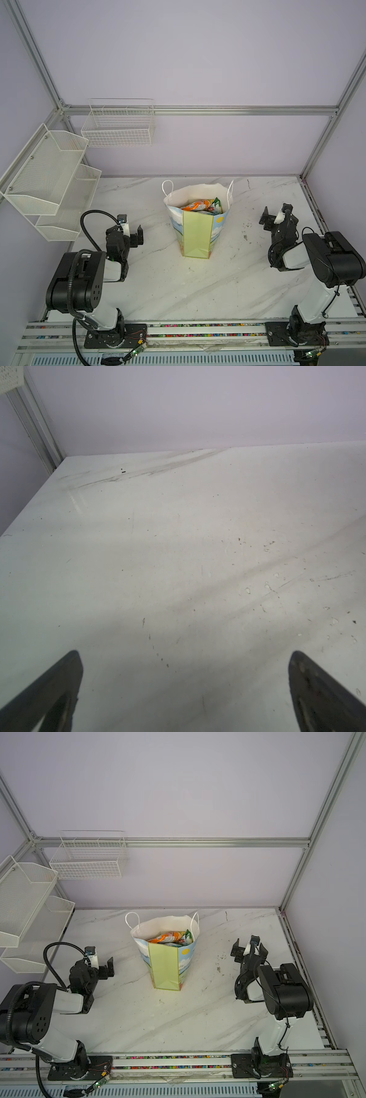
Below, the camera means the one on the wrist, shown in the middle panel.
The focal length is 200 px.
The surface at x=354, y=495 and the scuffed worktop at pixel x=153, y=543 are 10.5 inches apart.
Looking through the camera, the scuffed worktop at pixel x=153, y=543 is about 9.3 inches away.
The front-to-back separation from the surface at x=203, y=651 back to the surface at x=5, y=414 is 6.8 inches.
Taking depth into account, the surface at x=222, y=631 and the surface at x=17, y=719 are 5.3 inches apart.
